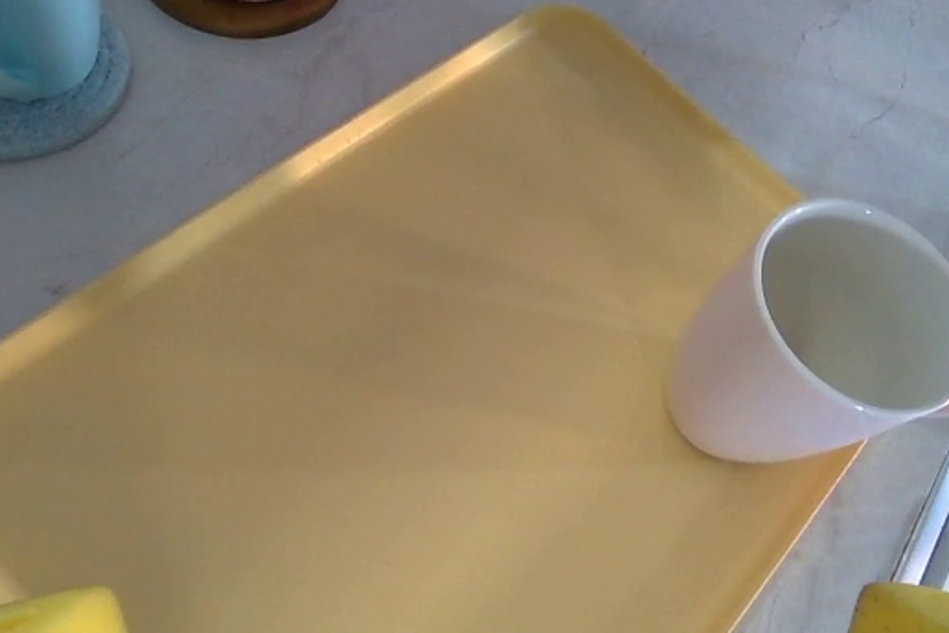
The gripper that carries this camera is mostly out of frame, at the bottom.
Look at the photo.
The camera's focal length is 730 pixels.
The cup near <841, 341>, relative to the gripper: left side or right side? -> right
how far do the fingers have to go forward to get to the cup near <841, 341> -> 18.8 cm
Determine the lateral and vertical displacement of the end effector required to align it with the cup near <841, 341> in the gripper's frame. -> right 14.2 cm, down 4.8 cm
